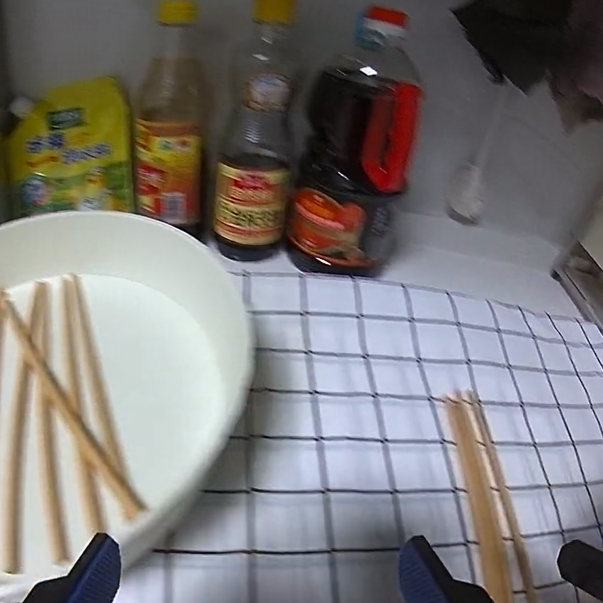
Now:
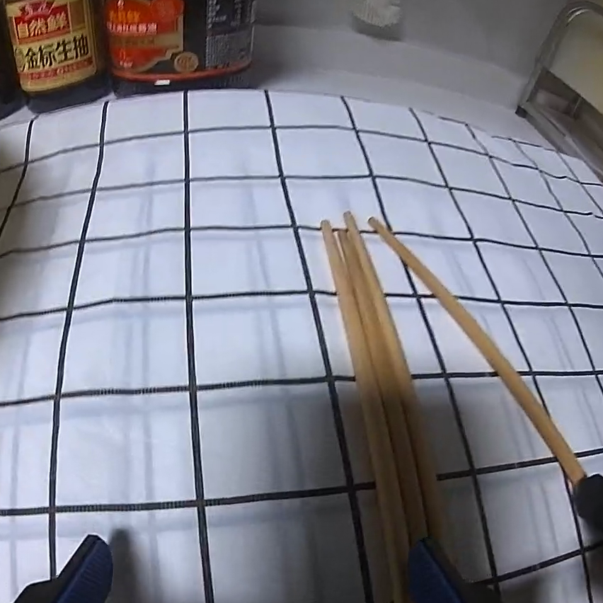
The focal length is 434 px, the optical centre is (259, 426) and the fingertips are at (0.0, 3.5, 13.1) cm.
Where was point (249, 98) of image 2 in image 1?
[394, 291]
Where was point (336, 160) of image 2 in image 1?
[448, 348]
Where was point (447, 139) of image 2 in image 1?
[510, 326]
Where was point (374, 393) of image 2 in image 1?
[475, 499]
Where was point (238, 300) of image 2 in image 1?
[411, 444]
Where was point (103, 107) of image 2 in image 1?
[299, 280]
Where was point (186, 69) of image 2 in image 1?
[354, 259]
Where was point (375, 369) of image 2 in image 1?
[477, 488]
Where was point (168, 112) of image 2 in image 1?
[346, 296]
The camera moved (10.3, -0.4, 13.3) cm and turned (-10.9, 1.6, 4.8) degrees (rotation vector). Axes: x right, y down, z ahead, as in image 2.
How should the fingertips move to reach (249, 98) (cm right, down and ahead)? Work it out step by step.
Match in image 1: (394, 291)
Lens distortion: too large to triangulate
Depth: about 19.7 cm
Right of the camera: about -0.6 cm
Down from the camera: about -18.9 cm
Offset = (right, down, depth) - fingertips = (-0.6, -18.9, 19.7) - (0.0, 3.5, 13.1) = (-0.6, -22.4, 6.6) cm
Between the fingers? no
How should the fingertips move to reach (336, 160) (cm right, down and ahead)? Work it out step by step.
Match in image 1: (448, 348)
Lens distortion: too large to triangulate
Depth: about 19.5 cm
Right of the camera: about 4.0 cm
Down from the camera: about -14.0 cm
Offset = (right, down, depth) - fingertips = (4.0, -14.0, 19.5) - (0.0, 3.5, 13.1) = (4.0, -17.5, 6.4) cm
Between the fingers? no
